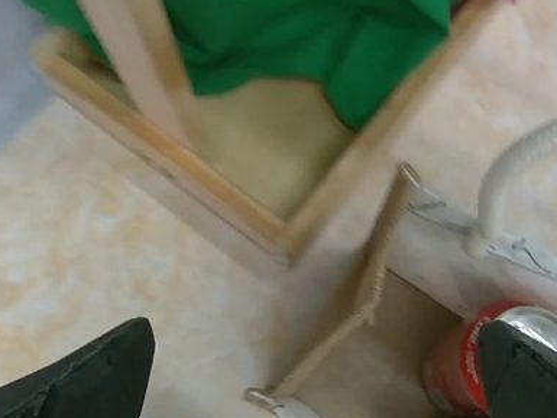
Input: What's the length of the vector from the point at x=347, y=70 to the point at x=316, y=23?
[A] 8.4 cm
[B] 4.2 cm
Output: B
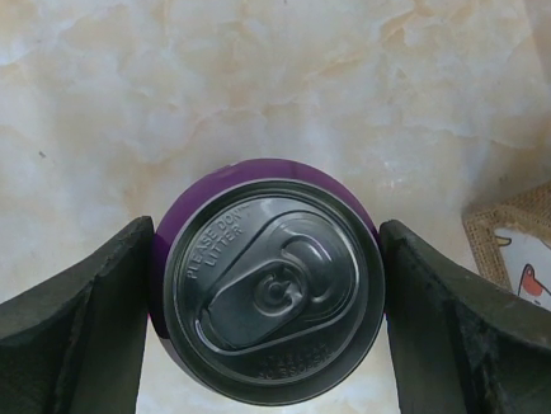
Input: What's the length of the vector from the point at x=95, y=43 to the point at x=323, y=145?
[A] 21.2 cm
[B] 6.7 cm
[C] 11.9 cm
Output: C
